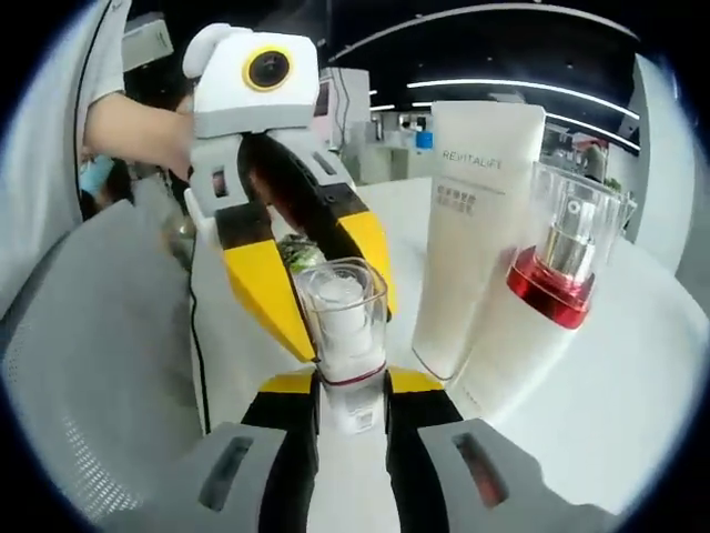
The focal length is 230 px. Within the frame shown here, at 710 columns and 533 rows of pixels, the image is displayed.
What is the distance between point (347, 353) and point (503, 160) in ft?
0.31

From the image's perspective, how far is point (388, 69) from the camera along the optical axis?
3.61 metres

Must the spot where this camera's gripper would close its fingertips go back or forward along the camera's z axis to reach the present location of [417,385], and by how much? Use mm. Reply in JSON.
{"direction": "back", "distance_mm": 45}

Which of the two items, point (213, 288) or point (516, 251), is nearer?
point (516, 251)

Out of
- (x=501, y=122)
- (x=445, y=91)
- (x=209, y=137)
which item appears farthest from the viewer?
(x=445, y=91)

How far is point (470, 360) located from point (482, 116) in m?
0.12

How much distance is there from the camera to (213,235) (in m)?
0.08

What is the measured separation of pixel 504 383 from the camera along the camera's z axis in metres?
0.08

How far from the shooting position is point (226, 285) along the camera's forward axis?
0.29m

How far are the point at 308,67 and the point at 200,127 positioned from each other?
7.0 cm

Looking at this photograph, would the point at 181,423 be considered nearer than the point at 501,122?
No

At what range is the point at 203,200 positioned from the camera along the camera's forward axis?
0.09 m

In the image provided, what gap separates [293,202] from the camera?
0.13m

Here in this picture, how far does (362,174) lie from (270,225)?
3.98 metres

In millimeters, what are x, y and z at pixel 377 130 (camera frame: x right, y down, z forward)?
(493, -2576, 3872)

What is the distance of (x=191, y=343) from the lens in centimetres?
20.1

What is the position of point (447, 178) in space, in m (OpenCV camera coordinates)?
(0.044, -0.041, 0.097)

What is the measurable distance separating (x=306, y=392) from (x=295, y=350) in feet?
0.08

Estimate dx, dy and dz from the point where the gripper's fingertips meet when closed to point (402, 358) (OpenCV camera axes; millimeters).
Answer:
(32, 22, 61)

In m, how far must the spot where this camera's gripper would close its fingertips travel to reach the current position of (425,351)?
0.04

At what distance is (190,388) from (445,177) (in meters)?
0.25

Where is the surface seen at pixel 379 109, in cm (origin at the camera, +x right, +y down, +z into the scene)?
(63.6, -353.2, 437.5)

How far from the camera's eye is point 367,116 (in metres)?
4.07

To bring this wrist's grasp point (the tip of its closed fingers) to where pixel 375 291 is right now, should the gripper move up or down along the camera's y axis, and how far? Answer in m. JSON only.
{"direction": "up", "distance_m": 0.047}

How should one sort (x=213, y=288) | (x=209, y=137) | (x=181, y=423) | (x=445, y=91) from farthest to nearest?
(x=445, y=91)
(x=213, y=288)
(x=181, y=423)
(x=209, y=137)

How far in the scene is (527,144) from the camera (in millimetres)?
59
